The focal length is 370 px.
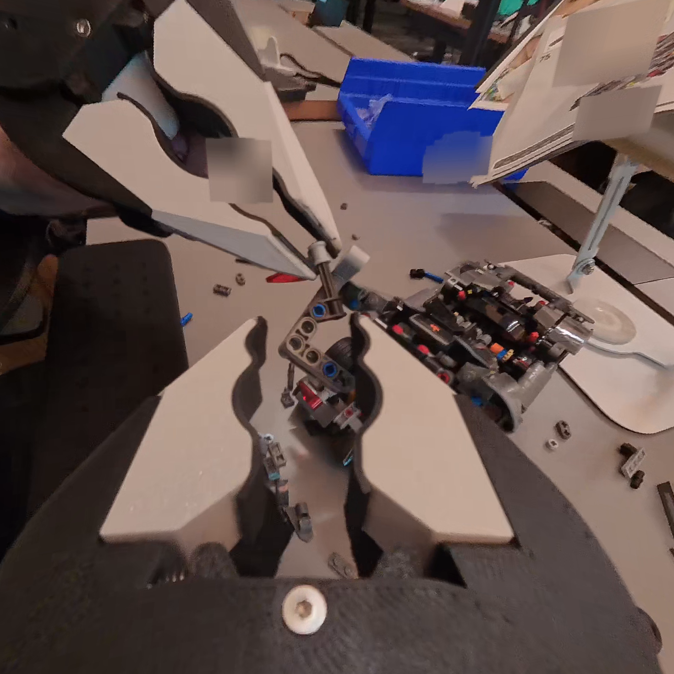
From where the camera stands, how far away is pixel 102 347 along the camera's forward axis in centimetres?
26.8

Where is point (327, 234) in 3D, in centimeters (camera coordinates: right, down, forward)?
(-0.5, -3.9, 14.5)

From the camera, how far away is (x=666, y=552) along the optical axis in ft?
0.84

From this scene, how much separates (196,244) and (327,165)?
0.28 meters

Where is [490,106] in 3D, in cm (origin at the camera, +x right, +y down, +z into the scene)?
(16.1, -24.8, 42.9)

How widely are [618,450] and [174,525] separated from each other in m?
0.36

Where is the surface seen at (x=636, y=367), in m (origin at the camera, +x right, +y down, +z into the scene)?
(0.279, 0.031, 0.373)

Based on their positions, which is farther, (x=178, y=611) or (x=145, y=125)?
(x=145, y=125)

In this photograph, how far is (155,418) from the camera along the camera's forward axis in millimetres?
81

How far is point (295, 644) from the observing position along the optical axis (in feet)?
0.14

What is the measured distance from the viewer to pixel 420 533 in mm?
64

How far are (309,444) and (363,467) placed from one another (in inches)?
7.93

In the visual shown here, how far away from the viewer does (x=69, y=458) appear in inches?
8.26

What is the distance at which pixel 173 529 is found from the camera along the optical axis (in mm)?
59

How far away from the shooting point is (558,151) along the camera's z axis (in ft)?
0.95

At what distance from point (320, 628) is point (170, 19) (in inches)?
7.15

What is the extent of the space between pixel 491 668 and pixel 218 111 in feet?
0.53

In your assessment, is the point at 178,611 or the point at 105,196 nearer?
the point at 178,611

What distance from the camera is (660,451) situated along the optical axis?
31.4 centimetres

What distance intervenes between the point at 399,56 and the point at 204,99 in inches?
44.90
